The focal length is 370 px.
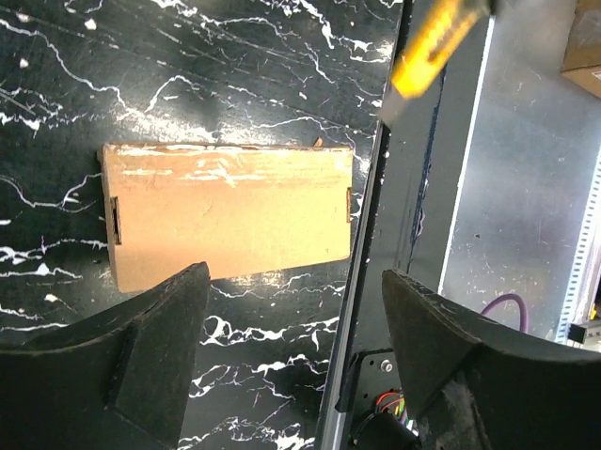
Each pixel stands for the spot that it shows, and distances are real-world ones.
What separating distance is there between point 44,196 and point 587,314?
0.86 metres

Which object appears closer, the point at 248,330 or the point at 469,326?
the point at 469,326

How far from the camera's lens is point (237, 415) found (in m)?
0.35

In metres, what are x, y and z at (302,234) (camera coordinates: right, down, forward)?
(0.002, 0.008, 0.289)

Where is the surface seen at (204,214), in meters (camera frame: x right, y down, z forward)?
(-0.065, -0.007, 0.249)

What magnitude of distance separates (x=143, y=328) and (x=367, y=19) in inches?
14.01

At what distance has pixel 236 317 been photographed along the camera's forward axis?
0.33 meters

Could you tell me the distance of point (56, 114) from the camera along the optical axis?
24.3 centimetres

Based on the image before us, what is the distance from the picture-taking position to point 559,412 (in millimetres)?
51

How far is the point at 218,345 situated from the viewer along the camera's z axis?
32.6cm

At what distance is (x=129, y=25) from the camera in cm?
25.5

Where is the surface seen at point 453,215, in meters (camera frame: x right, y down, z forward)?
(0.189, -0.011, 0.449)

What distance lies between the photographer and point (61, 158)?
248 mm

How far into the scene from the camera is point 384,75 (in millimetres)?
370

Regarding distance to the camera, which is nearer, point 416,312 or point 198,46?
point 416,312

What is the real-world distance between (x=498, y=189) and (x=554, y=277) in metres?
0.24

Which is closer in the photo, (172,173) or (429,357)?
(429,357)

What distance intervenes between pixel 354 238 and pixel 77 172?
0.828 ft

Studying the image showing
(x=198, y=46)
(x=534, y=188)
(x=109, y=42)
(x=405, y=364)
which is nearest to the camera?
(x=405, y=364)

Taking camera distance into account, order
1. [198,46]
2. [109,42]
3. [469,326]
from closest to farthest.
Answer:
[469,326], [109,42], [198,46]

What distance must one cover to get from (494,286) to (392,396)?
22.1 cm

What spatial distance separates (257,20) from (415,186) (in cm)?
23.5

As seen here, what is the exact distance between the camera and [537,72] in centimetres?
49.0
